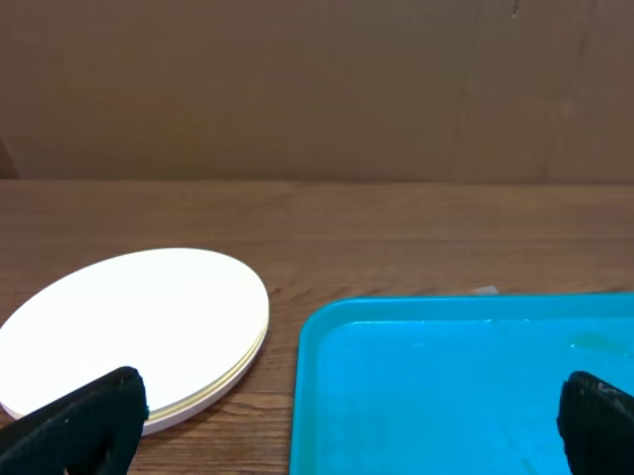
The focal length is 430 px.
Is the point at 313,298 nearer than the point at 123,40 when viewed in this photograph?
Yes

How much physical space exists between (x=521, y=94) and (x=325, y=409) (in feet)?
1.574

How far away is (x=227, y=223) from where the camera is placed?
51.3 cm

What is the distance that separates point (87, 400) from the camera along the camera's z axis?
0.261 ft

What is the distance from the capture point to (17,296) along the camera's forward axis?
1.342ft

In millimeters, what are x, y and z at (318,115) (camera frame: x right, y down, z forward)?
(4, -164, 578)

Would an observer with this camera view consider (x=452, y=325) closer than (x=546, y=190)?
Yes

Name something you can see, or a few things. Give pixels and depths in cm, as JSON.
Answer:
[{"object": "tray", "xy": [458, 383], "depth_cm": 29.8}]

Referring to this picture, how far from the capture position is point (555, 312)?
1.149 feet

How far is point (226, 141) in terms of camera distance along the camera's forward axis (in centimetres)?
60.6

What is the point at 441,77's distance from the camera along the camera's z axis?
53.9cm

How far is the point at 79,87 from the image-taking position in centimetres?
58.0

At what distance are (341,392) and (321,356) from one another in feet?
0.118

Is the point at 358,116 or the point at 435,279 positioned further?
the point at 358,116

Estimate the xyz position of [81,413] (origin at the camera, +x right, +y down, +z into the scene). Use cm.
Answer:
(-4.1, 3.1, 7.7)

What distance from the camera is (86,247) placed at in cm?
47.9

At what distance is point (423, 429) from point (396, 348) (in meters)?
0.072

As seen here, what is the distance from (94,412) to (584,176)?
694mm
